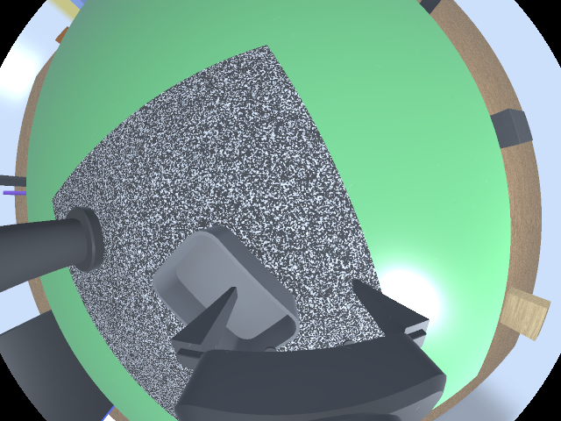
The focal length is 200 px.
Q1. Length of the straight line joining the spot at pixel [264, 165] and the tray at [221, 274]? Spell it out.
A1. four inches

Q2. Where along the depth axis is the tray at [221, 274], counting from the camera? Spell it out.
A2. seven inches

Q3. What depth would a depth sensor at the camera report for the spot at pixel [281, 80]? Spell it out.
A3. seven inches

